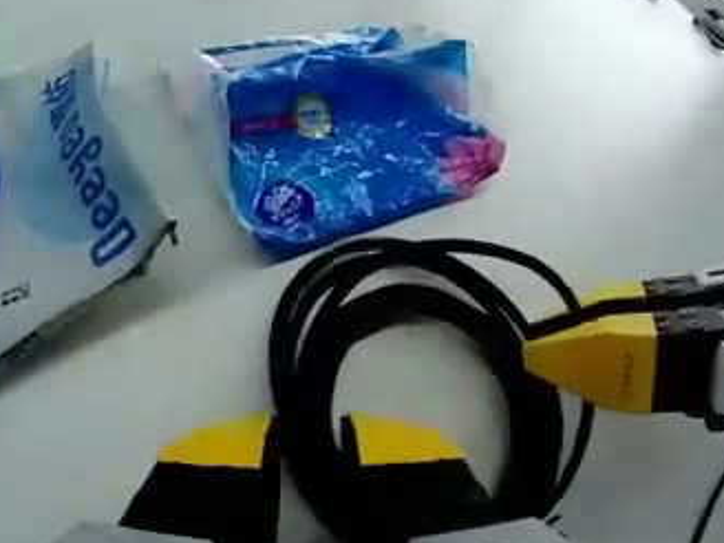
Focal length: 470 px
[request] How far away from the viewer does the surface at x=243, y=184 sit in mm?
[reply] roughly 153 mm
[request] What's the range from the camera to the surface at x=703, y=171 in mm?
[reply] roughly 346 mm
[request] Tell me which of the surface at x=466, y=173 and the surface at x=102, y=243 is more distant from the lens.
[reply] the surface at x=466, y=173
[request] Tell me the distance from the camera to the surface at x=683, y=122. [mm]
[reply] roughly 391 mm
[request] I want to know how far the surface at x=12, y=316 is from the camera. [mm]
[reply] roughly 99 mm
[request] Under 130 mm from the camera, the surface at x=630, y=195? (Y/N)
[reply] N
